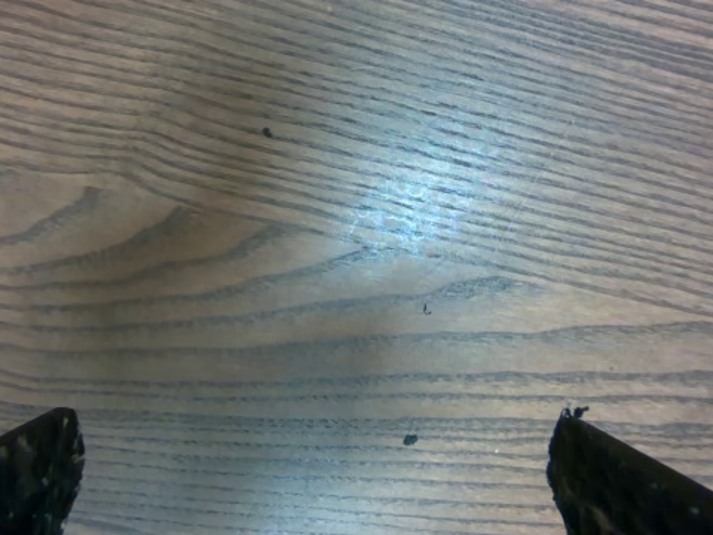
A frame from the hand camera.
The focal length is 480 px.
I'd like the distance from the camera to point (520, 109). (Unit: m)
about 0.171 metres
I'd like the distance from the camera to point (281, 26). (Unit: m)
about 0.158 metres
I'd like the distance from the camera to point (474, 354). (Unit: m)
about 0.180 metres
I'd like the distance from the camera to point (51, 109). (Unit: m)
about 0.153 metres
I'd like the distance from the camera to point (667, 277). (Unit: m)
about 0.185 metres
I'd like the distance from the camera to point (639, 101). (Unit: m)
about 0.175 metres
